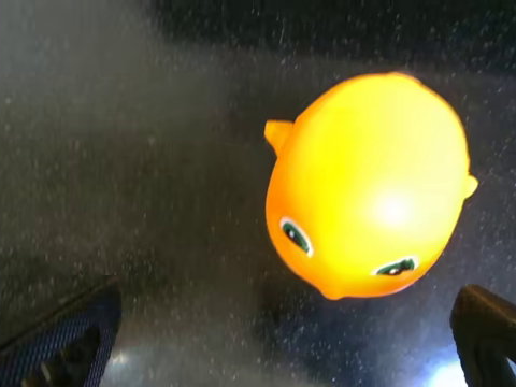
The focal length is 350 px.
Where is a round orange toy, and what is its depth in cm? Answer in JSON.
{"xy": [368, 199], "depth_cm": 8.9}
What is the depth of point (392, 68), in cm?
23.7
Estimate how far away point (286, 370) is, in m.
0.210
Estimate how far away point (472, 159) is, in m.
0.217
